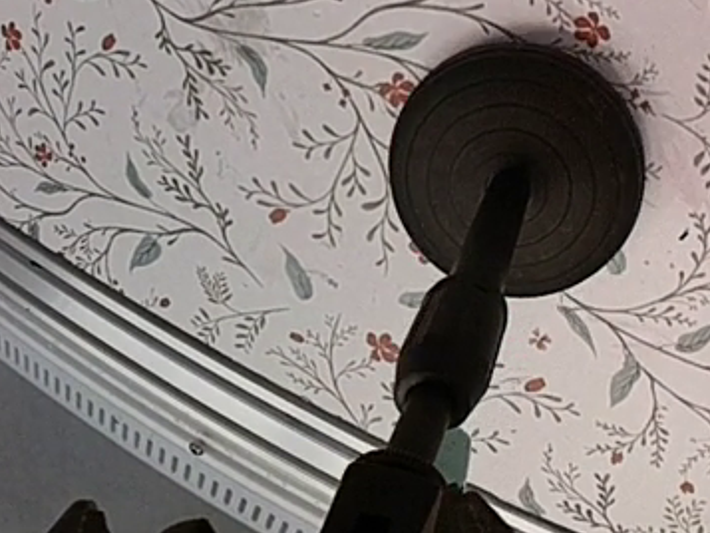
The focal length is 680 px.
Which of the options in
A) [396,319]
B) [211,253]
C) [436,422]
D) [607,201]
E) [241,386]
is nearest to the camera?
[436,422]

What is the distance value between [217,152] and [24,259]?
0.646 feet

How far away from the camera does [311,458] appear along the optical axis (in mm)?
401

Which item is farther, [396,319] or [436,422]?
[396,319]

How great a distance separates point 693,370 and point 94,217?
0.341 m

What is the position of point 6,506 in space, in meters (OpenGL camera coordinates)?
(-0.351, -0.260, -0.613)

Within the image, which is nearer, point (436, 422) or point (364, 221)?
point (436, 422)

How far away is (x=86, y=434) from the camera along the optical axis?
48.8 cm

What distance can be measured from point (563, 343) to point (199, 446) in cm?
24.8

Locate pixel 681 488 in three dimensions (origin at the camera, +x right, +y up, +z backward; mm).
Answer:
(171, -118, -317)

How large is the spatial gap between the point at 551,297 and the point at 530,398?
5.7 centimetres

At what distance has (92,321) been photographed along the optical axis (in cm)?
42.9

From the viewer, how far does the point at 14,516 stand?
615 millimetres

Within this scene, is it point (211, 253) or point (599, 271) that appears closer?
point (599, 271)

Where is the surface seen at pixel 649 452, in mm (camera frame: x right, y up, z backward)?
(150, -96, -316)

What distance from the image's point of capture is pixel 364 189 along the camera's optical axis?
12.46 inches

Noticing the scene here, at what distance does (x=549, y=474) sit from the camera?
343 mm

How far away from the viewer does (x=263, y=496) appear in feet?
1.418

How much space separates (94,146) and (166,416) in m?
0.185

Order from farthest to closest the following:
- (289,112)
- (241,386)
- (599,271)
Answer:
(241,386), (289,112), (599,271)

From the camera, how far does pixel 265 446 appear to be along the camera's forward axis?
16.22 inches

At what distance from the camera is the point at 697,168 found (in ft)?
0.839

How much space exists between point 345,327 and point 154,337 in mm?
134
